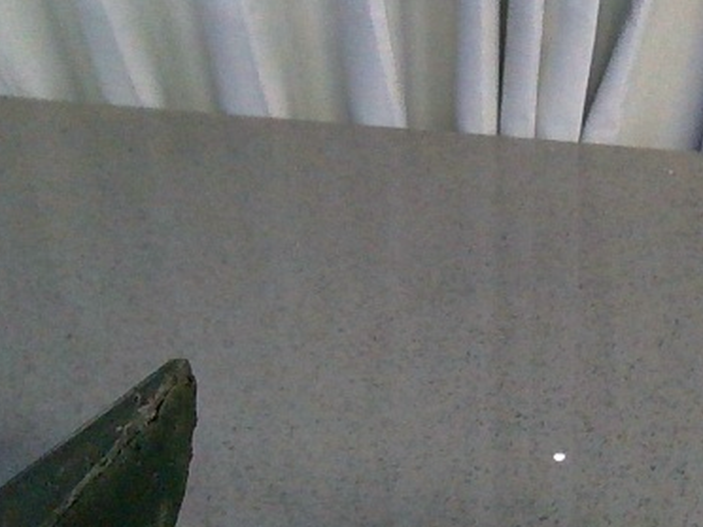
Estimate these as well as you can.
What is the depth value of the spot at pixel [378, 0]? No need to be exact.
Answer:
0.62 m
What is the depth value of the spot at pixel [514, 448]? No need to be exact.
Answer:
0.39 m
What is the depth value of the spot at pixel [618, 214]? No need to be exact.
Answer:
0.55 m
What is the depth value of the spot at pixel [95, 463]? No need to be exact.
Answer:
0.08 m
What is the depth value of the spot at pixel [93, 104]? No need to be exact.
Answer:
0.81 m
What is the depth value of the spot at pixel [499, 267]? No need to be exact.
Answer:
0.51 m
